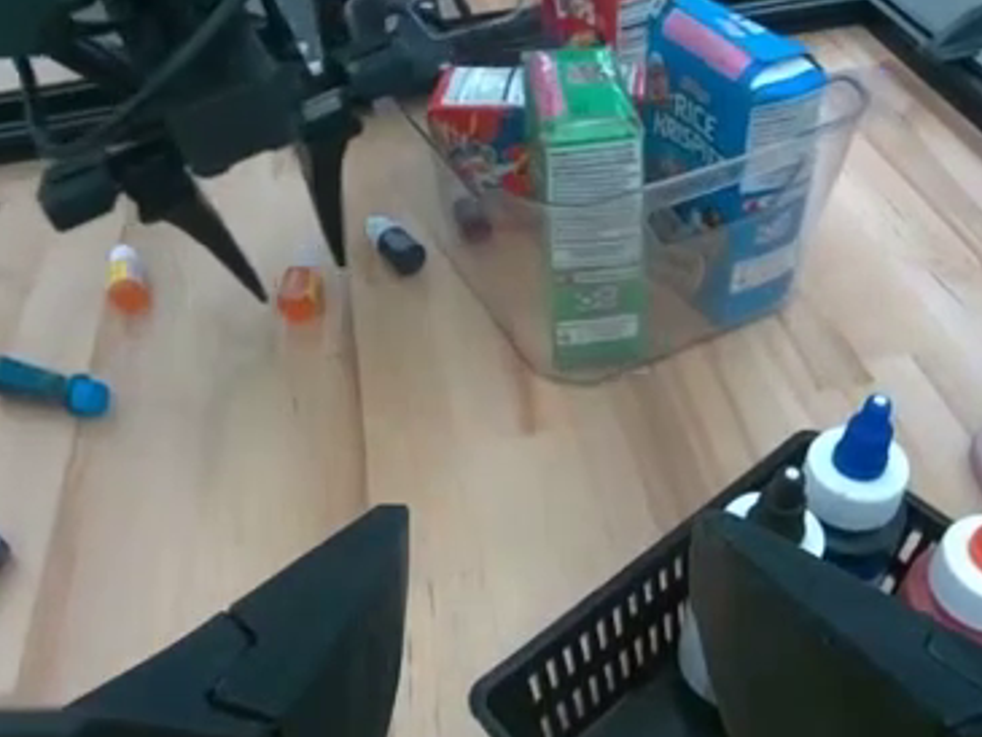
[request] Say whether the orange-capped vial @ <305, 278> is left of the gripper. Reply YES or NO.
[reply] YES
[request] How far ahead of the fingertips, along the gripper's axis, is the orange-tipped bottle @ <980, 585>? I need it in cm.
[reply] 8.8
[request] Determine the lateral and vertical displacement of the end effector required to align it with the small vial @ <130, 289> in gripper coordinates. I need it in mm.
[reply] left by 203, down by 59
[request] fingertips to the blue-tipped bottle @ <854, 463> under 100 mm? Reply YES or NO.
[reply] NO
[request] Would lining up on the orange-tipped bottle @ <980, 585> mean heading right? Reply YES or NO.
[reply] YES
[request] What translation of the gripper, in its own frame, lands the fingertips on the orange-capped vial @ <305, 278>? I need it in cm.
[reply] left by 10.6, down by 5.1, forward by 35.5
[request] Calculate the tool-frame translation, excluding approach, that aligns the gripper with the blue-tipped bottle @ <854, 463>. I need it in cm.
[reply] right by 8.9, down by 4.6
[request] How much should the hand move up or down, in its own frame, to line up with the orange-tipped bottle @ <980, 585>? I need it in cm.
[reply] down by 6.4
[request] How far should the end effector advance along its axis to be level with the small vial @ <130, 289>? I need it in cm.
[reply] 36.4
